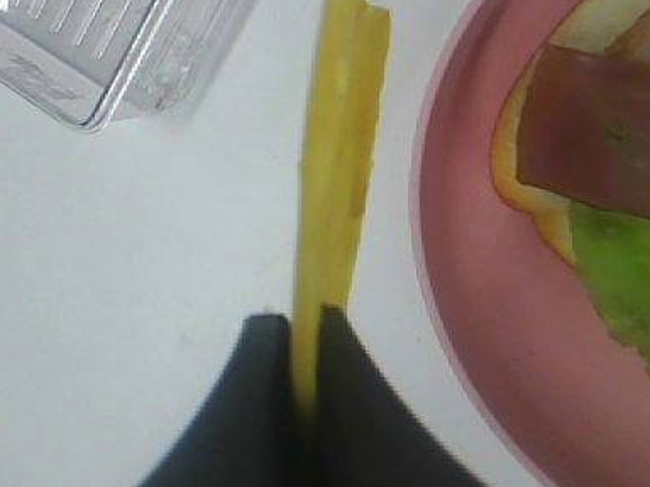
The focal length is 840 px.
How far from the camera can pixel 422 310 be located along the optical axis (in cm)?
29.3

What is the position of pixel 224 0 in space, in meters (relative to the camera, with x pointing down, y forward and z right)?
(-0.088, 0.300, -0.037)

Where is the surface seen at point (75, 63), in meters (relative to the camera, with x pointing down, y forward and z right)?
(-0.069, 0.316, -0.096)

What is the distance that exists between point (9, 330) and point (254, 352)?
25.8 centimetres

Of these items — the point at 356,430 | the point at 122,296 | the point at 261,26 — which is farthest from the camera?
the point at 122,296

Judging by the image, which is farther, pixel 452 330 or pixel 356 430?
pixel 452 330

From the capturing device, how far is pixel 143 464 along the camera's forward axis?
1.063 ft

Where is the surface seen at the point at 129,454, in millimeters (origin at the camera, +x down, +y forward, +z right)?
(78, 325, -73)

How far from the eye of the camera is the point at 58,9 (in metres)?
0.317

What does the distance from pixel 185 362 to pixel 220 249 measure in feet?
0.145

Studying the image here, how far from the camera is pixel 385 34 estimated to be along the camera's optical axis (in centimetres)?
28.8

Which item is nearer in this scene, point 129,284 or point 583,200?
point 583,200

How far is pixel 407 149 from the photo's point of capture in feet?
0.950

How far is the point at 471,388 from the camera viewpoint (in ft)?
0.839

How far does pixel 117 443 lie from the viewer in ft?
1.069

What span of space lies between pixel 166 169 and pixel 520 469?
0.520ft

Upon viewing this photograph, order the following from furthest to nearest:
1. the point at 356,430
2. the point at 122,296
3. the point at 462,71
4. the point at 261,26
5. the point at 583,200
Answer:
the point at 122,296, the point at 261,26, the point at 462,71, the point at 583,200, the point at 356,430

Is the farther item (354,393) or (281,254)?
(281,254)

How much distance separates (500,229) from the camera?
27.1cm

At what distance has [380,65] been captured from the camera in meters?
0.289

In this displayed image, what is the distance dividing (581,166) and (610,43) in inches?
1.56

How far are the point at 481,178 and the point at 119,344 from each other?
150 mm

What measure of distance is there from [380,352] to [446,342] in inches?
1.76
